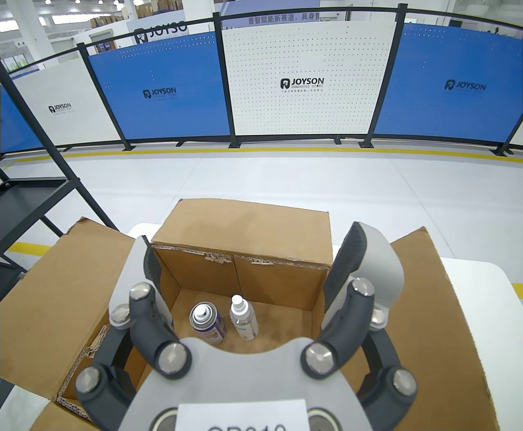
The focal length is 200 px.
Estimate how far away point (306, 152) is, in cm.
204.7
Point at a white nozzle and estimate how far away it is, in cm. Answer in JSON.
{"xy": [237, 301], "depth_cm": 30.3}
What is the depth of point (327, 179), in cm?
170.1
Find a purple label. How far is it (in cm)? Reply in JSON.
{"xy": [214, 333], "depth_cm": 32.1}
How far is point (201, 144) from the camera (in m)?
2.38
